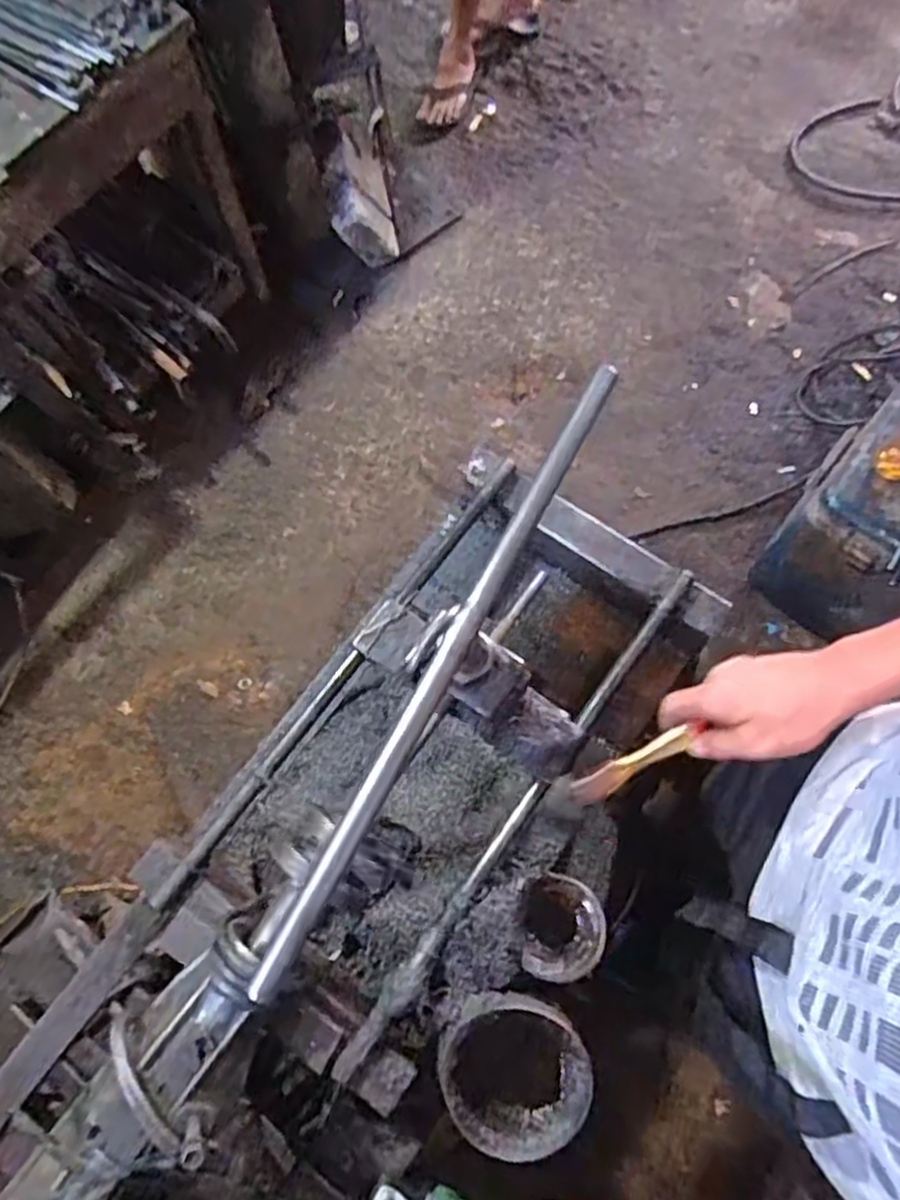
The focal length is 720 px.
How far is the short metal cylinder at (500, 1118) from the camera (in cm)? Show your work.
Endpoints: (515, 991), (515, 1165)
Real size ≈ 14.7 cm
Size in pixels = 1165 - 991 = 174 px
Depth = focal length × real size / size in pixels = 720 × 14.7 / 174 = 60.8 cm
